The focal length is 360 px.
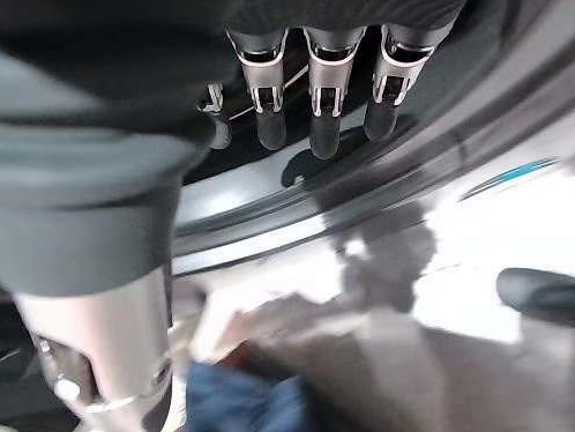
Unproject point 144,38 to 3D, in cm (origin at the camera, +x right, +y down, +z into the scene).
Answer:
(-1.9, -2.4, 5.0)

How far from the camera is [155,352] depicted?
0.082 m

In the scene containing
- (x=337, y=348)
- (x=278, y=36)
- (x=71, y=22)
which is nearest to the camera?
(x=71, y=22)

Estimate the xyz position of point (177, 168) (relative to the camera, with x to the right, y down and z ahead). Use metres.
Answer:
(-0.019, -0.008, 0.062)

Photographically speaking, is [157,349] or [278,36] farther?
[278,36]

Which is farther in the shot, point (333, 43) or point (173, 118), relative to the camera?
point (333, 43)

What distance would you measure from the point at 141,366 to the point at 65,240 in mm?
36

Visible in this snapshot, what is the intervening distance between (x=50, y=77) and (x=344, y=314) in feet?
1.939

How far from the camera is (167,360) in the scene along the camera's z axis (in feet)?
0.286

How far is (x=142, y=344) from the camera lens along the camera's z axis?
0.078 m

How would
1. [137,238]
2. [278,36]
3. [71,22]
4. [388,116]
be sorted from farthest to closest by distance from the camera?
[388,116]
[278,36]
[137,238]
[71,22]

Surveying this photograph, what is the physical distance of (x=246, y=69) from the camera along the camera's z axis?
148mm

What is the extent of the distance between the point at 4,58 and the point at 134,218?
0.093 ft

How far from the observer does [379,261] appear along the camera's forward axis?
0.598 m

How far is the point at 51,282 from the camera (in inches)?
2.51

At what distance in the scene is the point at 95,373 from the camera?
76 mm

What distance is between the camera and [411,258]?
576mm

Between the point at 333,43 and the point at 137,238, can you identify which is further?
the point at 333,43

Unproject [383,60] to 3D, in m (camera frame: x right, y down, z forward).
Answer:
(0.034, -0.055, 0.134)

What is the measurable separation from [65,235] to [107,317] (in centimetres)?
2.0

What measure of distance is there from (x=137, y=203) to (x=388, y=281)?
1.842 ft

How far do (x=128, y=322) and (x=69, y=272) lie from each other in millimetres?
16

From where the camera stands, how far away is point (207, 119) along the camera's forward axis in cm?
6.5
